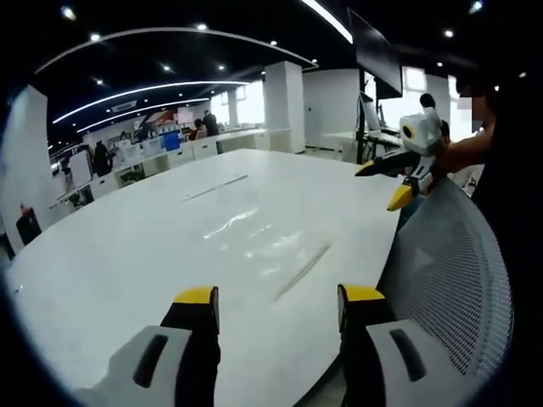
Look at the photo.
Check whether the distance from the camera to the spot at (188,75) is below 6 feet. nope
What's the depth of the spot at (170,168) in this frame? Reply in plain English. Roughly 6.8 feet from the viewpoint.
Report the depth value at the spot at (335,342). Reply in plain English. I'd estimate 0.5 feet.
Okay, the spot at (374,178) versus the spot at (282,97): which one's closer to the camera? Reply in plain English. I'd say the spot at (374,178).
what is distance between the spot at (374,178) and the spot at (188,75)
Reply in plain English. Somewhere around 18.4 feet.
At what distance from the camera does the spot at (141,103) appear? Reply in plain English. Somewhere near 12.5 feet.
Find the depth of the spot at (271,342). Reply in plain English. 0.6 feet.
